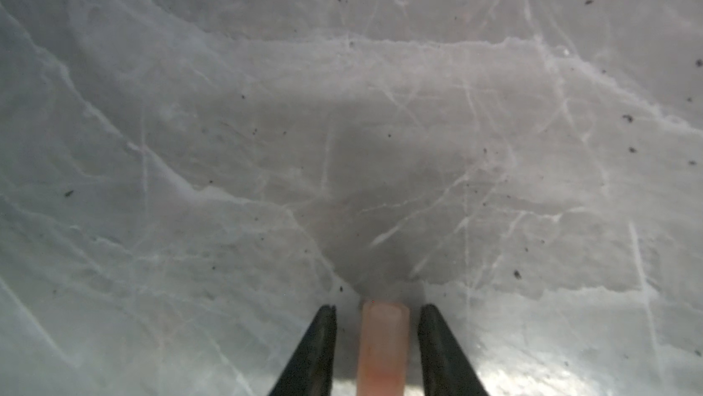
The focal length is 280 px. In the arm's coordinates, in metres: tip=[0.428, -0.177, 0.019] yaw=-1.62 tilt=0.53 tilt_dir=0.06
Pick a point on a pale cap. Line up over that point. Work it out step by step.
Pale cap: at (383, 346)
Where the gripper would land: (376, 324)
Offset right in the image ~ 0.002 m
Offset up in the image ~ -0.004 m
Image right, in the arm's axes = (cos(yaw), sin(yaw)) = (cos(-1.62), sin(-1.62)) = (-0.049, -0.999)
Image up, in the arm's axes = (-sin(yaw), cos(yaw)) = (0.999, -0.049)
Move = offset right * image right + offset up * image up = 0.002 * (-0.049, -0.999) + (-0.004) * (0.999, -0.049) = (-0.004, -0.002) m
Target = tip + move = (0.428, -0.177) + (-0.004, -0.002) = (0.424, -0.179) m
Length of the move = sqrt((-0.004)**2 + (-0.002)**2) = 0.004 m
Already lined up (within 0.02 m)? 0.004 < 0.02, so yes
